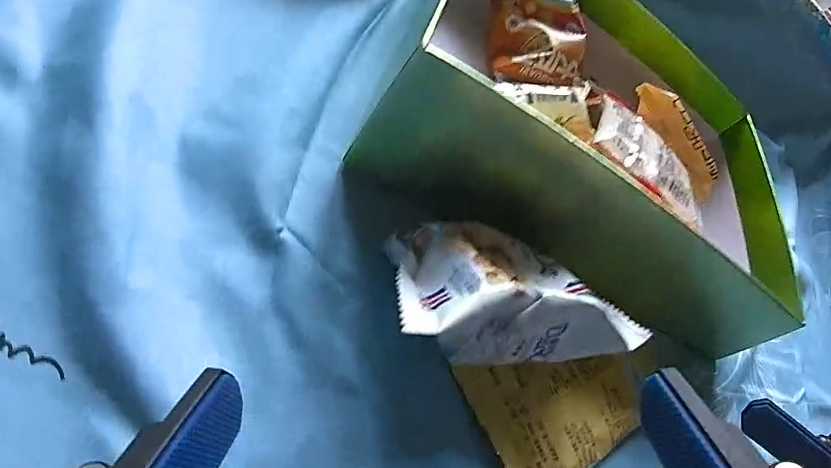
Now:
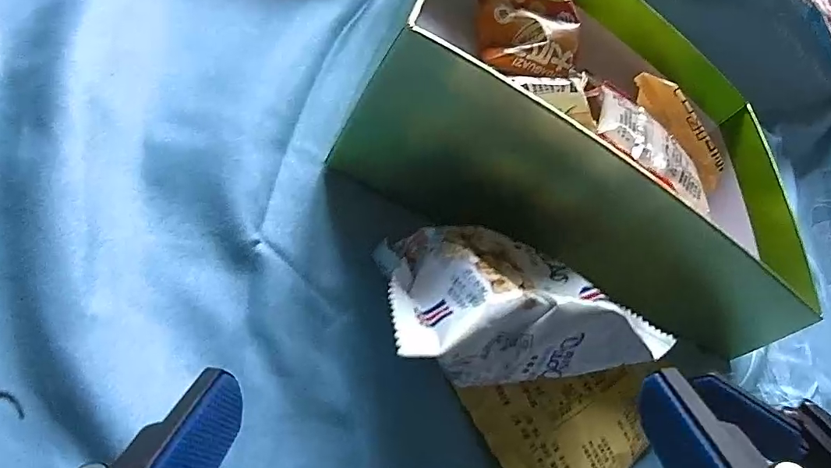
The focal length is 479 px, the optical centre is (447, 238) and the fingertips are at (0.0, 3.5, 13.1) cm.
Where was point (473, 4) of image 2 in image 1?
[486, 12]
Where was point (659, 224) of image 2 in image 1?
[648, 230]
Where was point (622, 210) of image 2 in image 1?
[613, 216]
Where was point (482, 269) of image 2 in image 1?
[479, 262]
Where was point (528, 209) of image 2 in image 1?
[524, 210]
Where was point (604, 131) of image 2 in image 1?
[600, 140]
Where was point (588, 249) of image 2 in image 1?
[578, 248]
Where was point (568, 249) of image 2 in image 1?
[559, 248]
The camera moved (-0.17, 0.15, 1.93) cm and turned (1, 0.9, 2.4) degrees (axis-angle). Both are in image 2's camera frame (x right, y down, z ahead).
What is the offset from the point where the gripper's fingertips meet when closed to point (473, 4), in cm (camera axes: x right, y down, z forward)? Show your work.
In image 1: (486, 12)
Lens distortion: too large to triangulate
Depth ≈ 27.6 cm
Right of the camera ≈ 1.7 cm
Down from the camera ≈ -14.7 cm
From the fingertips = (right, down, depth) - fingertips = (1.7, -14.7, 27.6) - (0.0, 3.5, 13.1) = (1.7, -18.2, 14.5) cm
Between the fingers? no
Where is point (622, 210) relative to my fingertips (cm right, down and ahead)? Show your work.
In image 1: (613, 216)
Lens distortion: too large to triangulate
Depth ≈ 17.0 cm
Right of the camera ≈ 6.5 cm
Down from the camera ≈ -1.0 cm
From the fingertips = (right, down, depth) - fingertips = (6.5, -1.0, 17.0) - (0.0, 3.5, 13.1) = (6.5, -4.5, 3.9) cm
Between the fingers? no
